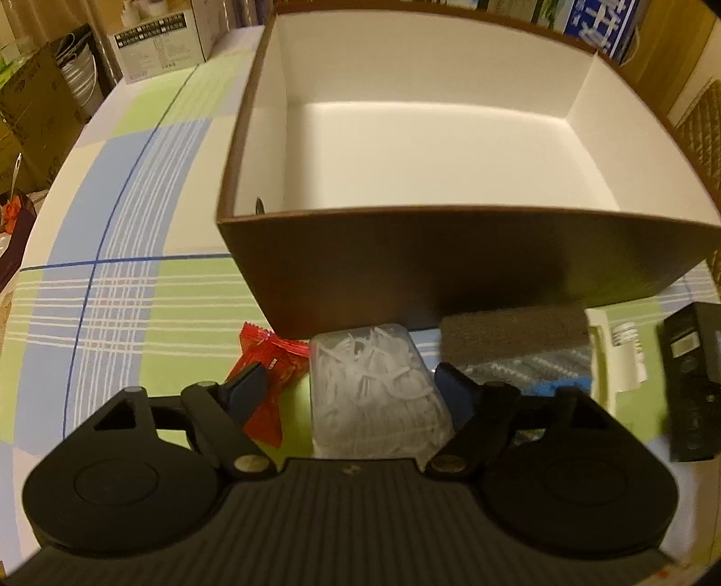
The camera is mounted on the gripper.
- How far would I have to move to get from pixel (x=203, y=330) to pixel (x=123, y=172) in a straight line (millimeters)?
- 205 mm
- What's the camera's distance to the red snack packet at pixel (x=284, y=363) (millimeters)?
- 179 mm
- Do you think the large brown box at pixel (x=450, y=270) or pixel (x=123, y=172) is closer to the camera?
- the large brown box at pixel (x=450, y=270)
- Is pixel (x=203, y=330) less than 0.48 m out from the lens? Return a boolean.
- true
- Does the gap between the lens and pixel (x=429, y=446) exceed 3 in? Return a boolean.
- true
